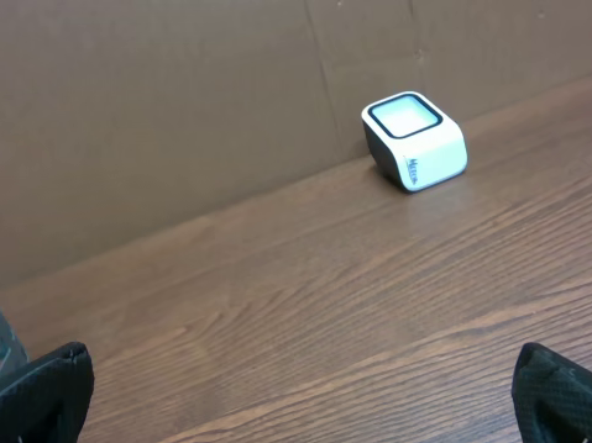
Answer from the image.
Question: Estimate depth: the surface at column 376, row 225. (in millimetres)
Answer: 459

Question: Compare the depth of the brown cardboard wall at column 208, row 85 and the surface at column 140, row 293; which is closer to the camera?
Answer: surface at column 140, row 293

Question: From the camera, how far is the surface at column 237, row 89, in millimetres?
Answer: 576

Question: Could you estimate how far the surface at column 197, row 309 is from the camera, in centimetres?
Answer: 42.3

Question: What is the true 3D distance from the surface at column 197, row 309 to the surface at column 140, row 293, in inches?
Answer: 4.2

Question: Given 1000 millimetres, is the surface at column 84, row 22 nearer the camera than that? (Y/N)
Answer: Y

